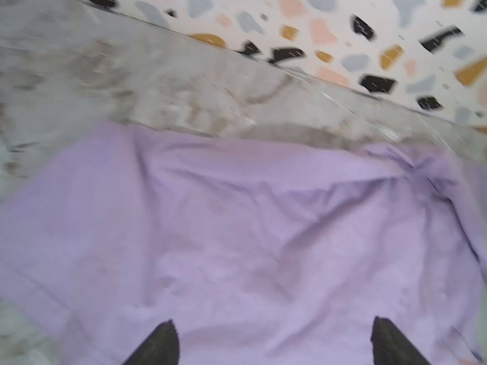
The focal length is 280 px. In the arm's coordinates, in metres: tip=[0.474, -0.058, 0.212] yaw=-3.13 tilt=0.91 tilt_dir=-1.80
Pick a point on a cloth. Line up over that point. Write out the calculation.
Cloth: pixel (269, 243)
Spot straight below the gripper: (213, 320)
Gap right in the image ≈ 0.055 m
Gap up in the image ≈ 0.070 m
Image right, in the arm's axes = (cos(yaw), sin(yaw)) = (cos(-3.13), sin(-3.13)) = (-1.000, -0.012)
Image up, in the arm's axes = (-sin(yaw), cos(yaw)) = (0.012, -1.000)
Move = gap right * image right + gap up * image up = 0.055 * (-1.000, -0.012) + 0.070 * (0.012, -1.000) = (-0.054, -0.071) m
Target = tip + move = (0.474, -0.058) + (-0.054, -0.071) = (0.420, -0.129) m
Length of the move = sqrt((-0.054)^2 + (-0.071)^2) = 0.089 m
Lined up before moving (within 0.02 m)? 0.089 >= 0.02, so no
